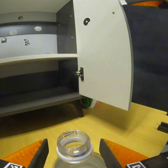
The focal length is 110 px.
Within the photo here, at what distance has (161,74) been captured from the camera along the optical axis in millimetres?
1007

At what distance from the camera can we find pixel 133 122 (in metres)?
0.420

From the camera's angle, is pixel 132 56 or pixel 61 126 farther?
pixel 61 126

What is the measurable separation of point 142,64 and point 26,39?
1015 mm

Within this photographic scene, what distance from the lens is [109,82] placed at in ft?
1.071

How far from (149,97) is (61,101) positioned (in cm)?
100.6

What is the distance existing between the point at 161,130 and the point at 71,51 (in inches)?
22.88

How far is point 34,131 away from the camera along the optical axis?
36.7 cm

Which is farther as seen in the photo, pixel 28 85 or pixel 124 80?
pixel 28 85

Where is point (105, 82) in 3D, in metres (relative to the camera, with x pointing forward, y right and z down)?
(0.337, 0.069, -0.007)

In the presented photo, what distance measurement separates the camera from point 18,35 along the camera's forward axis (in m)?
0.496

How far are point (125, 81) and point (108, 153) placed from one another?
0.218 metres

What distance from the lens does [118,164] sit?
7.0 cm

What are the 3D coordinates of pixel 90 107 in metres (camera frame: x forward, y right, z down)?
(0.589, 0.039, 0.145)

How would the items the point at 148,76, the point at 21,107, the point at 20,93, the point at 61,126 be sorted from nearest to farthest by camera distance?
1. the point at 21,107
2. the point at 61,126
3. the point at 20,93
4. the point at 148,76

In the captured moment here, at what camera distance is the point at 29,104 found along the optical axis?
1.168 feet

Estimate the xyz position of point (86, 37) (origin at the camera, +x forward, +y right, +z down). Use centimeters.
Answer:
(37.3, 1.1, -20.0)

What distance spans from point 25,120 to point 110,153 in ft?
1.620

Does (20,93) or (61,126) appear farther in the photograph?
(20,93)

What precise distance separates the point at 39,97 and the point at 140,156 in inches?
17.27

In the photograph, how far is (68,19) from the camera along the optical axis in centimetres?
49.0

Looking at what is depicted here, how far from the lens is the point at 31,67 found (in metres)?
0.563

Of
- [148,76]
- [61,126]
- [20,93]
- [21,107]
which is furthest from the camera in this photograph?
[148,76]
